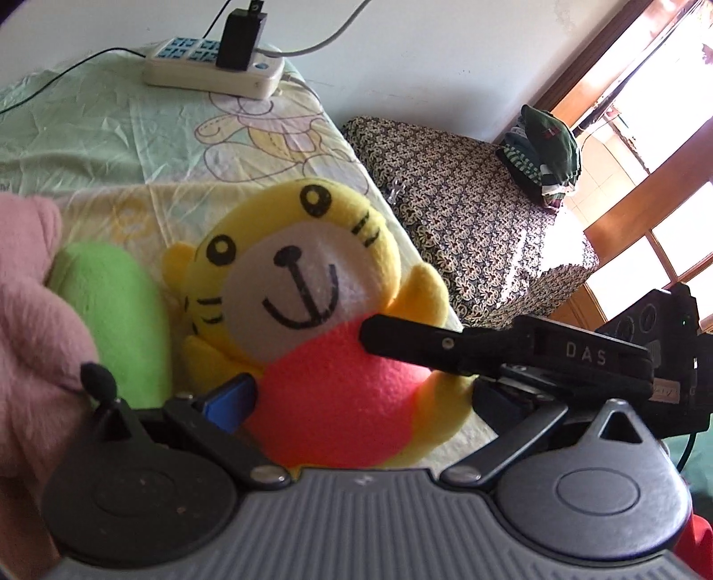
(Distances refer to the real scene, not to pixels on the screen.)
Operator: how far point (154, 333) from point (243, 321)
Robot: ~0.041m
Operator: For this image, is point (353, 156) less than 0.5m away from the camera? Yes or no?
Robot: Yes.
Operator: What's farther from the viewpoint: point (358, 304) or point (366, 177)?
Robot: Probably point (366, 177).
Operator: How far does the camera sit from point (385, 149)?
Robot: About 0.592m.
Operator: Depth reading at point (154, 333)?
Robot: Approximately 0.119m.
